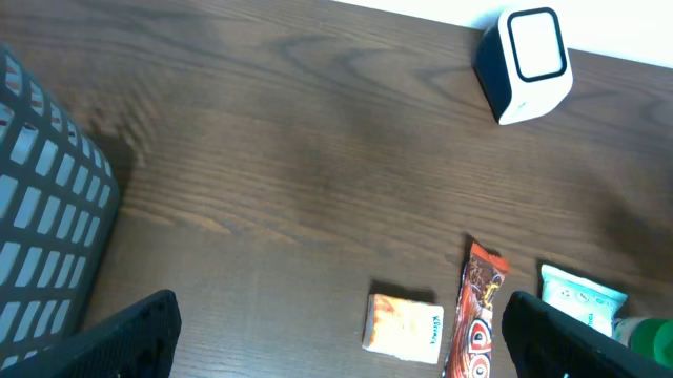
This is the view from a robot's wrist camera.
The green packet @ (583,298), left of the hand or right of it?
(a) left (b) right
(b) right
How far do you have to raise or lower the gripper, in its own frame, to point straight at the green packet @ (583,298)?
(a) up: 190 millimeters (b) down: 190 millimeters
(b) down: 190 millimeters
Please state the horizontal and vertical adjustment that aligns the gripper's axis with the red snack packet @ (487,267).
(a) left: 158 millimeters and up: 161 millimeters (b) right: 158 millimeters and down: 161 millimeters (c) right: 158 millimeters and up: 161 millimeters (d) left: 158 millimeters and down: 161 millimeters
(b) right: 158 millimeters and down: 161 millimeters
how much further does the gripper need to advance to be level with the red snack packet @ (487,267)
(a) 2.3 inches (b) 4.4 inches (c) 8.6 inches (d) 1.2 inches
(c) 8.6 inches
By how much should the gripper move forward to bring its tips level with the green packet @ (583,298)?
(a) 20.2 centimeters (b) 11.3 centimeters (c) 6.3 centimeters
(a) 20.2 centimeters
